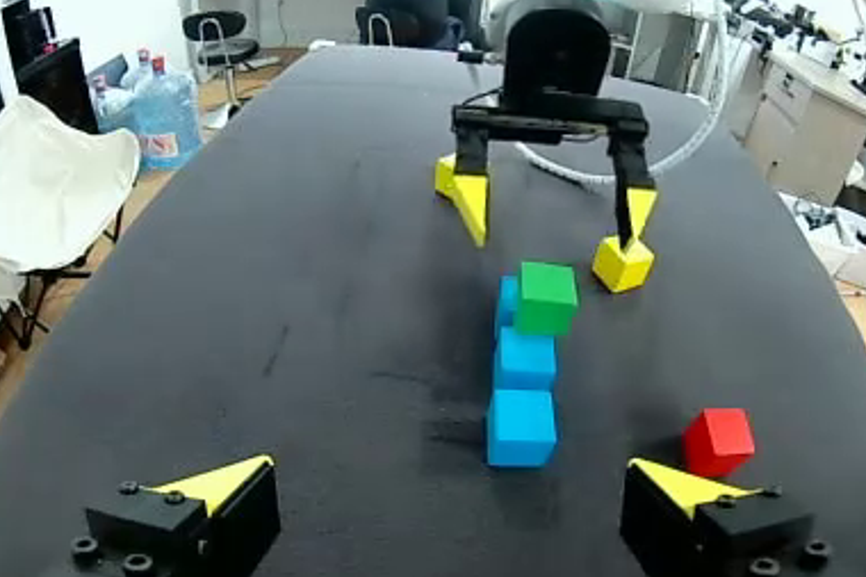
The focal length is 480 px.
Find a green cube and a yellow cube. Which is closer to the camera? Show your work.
Green cube: pixel (545, 290), depth ≈ 25.6 cm
Yellow cube: pixel (621, 267), depth ≈ 33.1 cm
Depths: 25.6 < 33.1
Closer: green cube
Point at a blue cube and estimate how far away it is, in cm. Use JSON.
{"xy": [520, 416], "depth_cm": 23.2}
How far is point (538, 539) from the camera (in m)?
0.214
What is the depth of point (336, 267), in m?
0.341
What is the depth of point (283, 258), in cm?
34.3
